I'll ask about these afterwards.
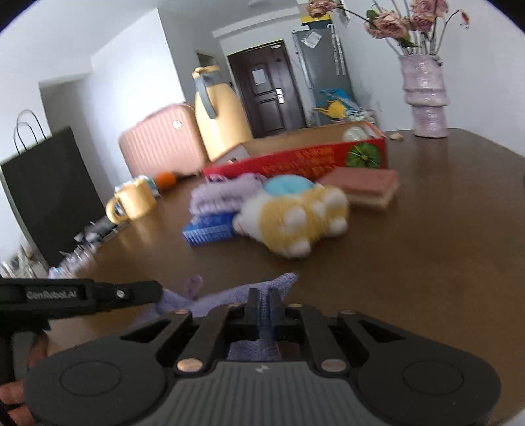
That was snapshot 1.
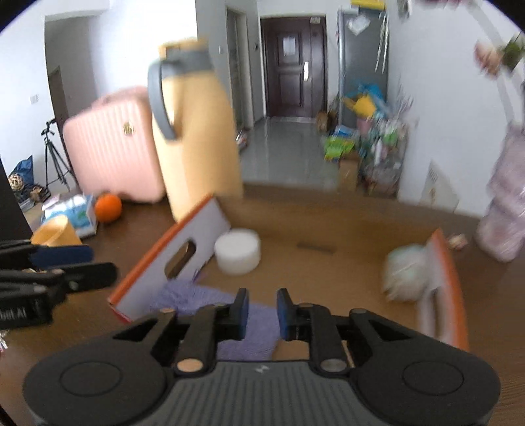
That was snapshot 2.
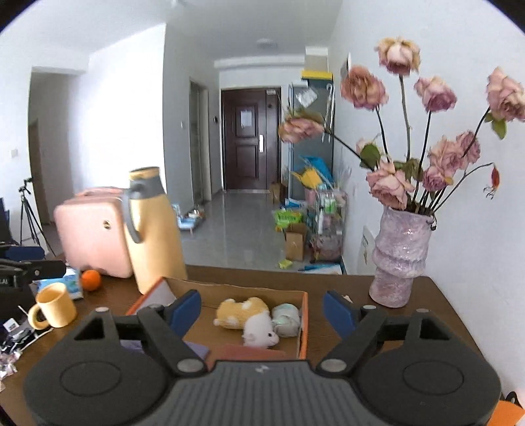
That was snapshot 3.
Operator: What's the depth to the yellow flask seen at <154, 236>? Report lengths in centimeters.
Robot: 50.2
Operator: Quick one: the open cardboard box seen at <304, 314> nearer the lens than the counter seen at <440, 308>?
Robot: yes
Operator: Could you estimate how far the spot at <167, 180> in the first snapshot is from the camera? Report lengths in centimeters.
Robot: 67.6
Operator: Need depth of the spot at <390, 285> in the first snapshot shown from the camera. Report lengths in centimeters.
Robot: 18.2
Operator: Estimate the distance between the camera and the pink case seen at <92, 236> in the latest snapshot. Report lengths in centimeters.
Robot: 56.0
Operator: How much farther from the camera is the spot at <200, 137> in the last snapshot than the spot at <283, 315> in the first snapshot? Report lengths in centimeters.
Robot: 367.7
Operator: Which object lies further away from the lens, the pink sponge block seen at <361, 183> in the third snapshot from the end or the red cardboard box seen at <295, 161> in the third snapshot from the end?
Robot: red cardboard box
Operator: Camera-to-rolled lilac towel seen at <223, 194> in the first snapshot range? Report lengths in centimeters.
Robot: 32.1
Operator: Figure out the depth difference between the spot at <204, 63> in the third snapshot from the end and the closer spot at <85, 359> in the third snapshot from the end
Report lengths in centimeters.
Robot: 302.4
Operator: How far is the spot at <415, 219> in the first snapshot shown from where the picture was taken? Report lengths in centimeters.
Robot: 24.4
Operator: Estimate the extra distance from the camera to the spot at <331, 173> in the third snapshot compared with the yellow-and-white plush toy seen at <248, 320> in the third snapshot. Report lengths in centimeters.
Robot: 237.7
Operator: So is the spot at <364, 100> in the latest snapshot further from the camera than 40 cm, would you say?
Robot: no
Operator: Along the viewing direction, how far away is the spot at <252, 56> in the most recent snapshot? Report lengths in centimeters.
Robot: 344.0
